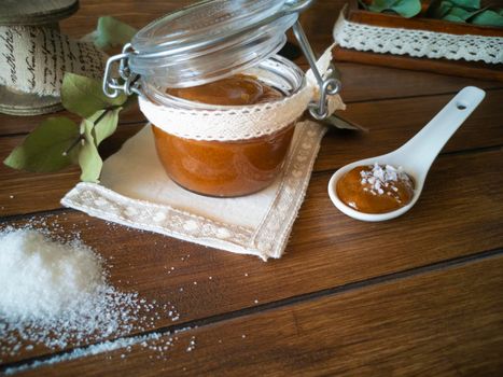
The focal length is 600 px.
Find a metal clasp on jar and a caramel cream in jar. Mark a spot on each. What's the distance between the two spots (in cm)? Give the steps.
Metal clasp on jar: at (123, 72), depth ≈ 33.0 cm
Caramel cream in jar: at (225, 154), depth ≈ 32.4 cm
Gap in the image plane ≈ 7.2 cm
Depth gap = 33.0 - 32.4 = 0.6 cm
Total distance = sqrt(gap in the image plane^2 + depth gap^2) = sqrt(7.2^2 + 0.6^2) = 7.2 cm
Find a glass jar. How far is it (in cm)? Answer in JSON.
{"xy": [228, 155], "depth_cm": 32.4}
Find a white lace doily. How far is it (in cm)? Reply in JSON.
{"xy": [199, 213], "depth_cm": 33.8}
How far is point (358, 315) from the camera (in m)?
0.29
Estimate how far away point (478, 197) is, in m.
0.36
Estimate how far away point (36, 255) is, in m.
0.30
